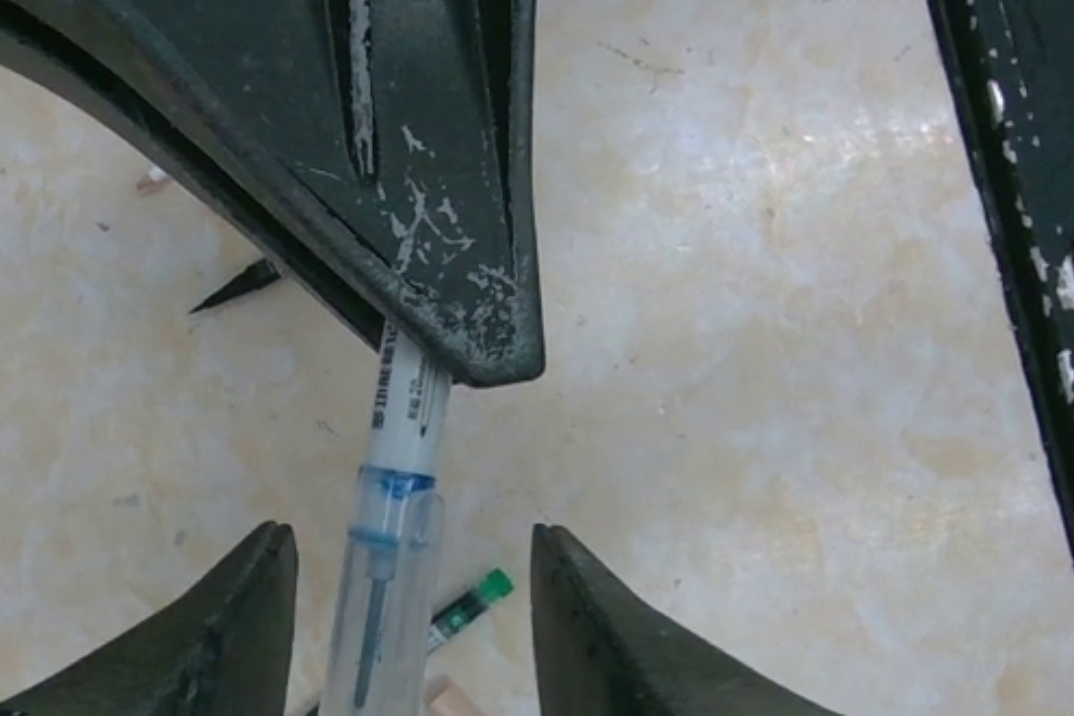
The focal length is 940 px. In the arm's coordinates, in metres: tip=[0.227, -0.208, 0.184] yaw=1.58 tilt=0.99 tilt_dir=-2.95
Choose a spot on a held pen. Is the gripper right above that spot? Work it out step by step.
Held pen: pixel (412, 403)
Going straight down, the gripper lands at: (411, 555)
Gap right in the picture ~ 0.004 m
Gap up in the picture ~ 0.022 m
Picture right, in the arm's axes = (cos(yaw), sin(yaw)) = (cos(1.58), sin(1.58)) = (-0.009, 1.000)
Picture up, in the arm's axes = (-sin(yaw), cos(yaw)) = (-1.000, -0.009)
Move = gap right * picture right + gap up * picture up = 0.004 * (-0.009, 1.000) + 0.022 * (-1.000, -0.009) = (-0.022, 0.004) m
New position = tip + move = (0.227, -0.208) + (-0.022, 0.004) = (0.205, -0.204) m
Length of the move = sqrt((-0.022)**2 + 0.004**2) = 0.022 m
Lined up (within 0.02 m)? 0.022 >= 0.02, so no
